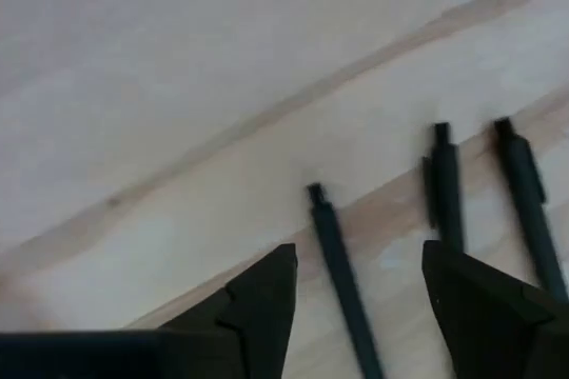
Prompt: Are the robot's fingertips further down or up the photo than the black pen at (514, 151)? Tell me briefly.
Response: In the photo, the robot's fingertips appear further down.

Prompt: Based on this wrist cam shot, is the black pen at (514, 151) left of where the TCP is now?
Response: no

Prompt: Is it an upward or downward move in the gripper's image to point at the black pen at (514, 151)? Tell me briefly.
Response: Up in the wrist-cam view.

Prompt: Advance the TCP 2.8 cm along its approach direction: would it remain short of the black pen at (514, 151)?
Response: yes

